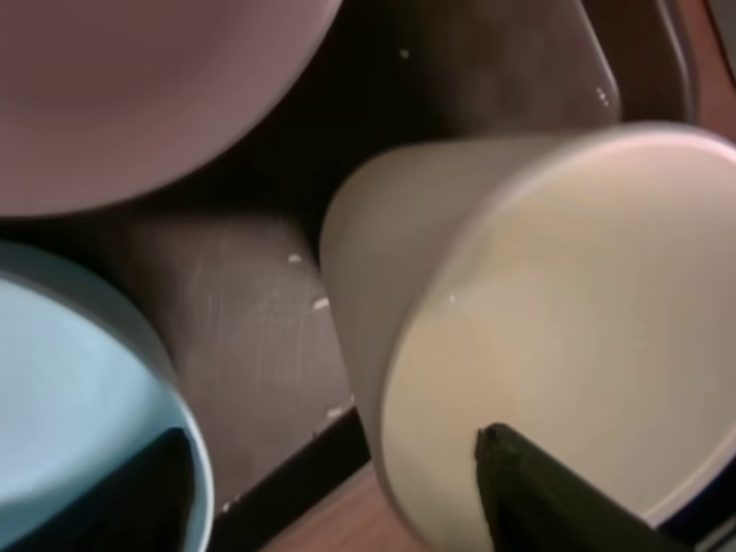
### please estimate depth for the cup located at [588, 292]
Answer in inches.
5 in.

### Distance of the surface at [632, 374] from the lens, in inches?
4 in.

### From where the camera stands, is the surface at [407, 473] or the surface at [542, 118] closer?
The surface at [407, 473].

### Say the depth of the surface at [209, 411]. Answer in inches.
6 in.

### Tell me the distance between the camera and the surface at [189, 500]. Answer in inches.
4 in.

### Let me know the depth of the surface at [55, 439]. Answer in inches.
5 in.

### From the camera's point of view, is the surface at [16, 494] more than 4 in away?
Yes.

